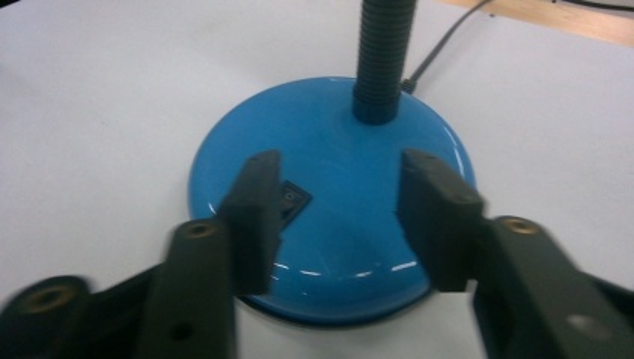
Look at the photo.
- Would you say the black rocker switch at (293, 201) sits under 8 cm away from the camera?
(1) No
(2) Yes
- (1)
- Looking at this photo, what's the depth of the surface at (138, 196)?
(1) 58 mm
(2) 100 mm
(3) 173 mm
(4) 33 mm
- (3)
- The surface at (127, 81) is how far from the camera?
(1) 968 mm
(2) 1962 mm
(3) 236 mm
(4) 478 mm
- (3)
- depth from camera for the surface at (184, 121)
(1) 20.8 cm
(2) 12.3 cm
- (1)
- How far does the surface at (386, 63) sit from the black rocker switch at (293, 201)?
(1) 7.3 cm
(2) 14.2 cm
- (1)
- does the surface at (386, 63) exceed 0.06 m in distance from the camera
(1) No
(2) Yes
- (2)
